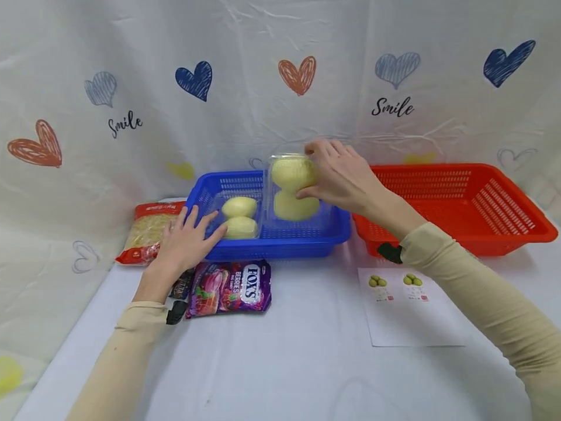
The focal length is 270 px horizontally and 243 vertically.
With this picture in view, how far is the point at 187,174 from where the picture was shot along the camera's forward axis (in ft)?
2.500

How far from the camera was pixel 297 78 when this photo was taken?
1.825 ft

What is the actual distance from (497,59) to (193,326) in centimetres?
79.1

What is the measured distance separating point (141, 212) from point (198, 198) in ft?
0.539

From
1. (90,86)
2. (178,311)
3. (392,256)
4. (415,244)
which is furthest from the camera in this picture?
(90,86)

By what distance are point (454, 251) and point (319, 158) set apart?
0.722 feet

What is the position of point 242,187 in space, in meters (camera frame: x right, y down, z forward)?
(-0.098, -0.067, 0.727)

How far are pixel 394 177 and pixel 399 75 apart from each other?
26.5 centimetres

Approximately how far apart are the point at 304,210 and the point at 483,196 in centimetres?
45.0

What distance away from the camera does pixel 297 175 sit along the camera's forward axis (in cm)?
44.8

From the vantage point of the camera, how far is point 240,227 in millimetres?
597

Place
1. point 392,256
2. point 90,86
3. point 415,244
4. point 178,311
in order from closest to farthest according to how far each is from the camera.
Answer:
point 415,244
point 392,256
point 178,311
point 90,86

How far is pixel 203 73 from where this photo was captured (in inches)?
22.71

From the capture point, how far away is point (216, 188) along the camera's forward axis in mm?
708

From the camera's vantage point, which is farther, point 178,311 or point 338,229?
point 338,229

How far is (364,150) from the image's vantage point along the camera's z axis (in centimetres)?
68.0

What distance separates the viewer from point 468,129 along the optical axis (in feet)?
1.974

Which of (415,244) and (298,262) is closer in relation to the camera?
(415,244)

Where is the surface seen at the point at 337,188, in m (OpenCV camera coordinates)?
(0.083, -0.036, 0.391)

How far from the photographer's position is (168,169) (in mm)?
747

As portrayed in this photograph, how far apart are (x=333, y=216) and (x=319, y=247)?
84mm

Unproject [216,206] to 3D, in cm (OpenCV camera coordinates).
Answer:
(-15.8, -1.1, 68.8)

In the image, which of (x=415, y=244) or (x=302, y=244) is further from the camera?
(x=302, y=244)
